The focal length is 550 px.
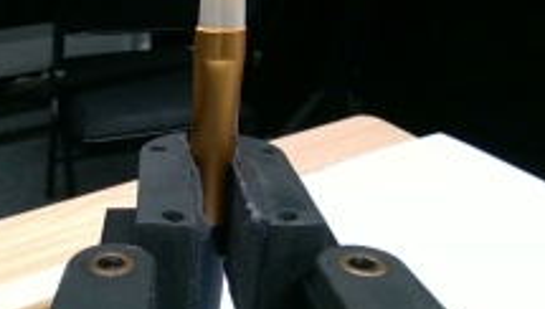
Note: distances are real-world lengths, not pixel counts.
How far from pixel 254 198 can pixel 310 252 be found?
1.3 cm

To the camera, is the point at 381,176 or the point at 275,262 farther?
the point at 381,176

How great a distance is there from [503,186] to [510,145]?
703 millimetres

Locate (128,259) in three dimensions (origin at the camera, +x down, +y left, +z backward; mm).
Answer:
(14, 19, -72)

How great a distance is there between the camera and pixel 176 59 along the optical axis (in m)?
1.38

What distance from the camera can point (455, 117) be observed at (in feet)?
4.40

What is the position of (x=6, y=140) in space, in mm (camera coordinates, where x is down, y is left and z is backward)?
(-51, 909, -1767)

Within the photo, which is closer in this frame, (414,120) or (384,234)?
(384,234)

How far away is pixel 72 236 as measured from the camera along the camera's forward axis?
0.45 m

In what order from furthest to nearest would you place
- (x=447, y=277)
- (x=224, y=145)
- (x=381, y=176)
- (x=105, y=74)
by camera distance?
(x=105, y=74) → (x=381, y=176) → (x=447, y=277) → (x=224, y=145)

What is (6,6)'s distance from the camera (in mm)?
1762

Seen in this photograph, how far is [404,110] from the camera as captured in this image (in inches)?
57.76

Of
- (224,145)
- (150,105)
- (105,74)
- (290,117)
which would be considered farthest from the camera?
(290,117)

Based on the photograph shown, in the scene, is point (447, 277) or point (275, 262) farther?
point (447, 277)

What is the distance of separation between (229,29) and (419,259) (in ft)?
1.32

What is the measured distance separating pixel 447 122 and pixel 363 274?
1345mm

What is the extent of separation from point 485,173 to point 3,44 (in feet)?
4.82

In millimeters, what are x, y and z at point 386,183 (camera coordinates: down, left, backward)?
(29, -107, -561)

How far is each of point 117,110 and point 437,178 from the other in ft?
2.37

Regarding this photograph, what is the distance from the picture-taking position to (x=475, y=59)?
1.27m

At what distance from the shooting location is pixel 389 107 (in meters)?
1.51

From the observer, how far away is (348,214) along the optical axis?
50.6 cm

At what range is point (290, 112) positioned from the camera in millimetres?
1630
